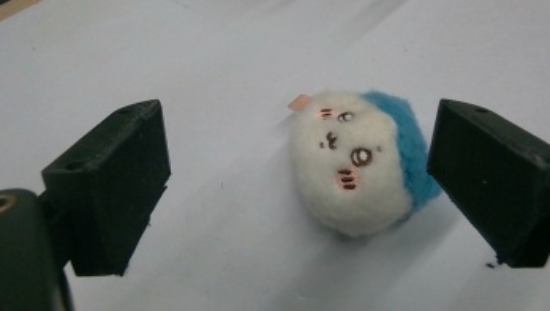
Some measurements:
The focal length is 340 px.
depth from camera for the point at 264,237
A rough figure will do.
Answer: 15 centimeters
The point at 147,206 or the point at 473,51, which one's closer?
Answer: The point at 147,206
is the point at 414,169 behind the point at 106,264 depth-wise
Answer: Yes
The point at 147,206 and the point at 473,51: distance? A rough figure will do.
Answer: 19 centimeters
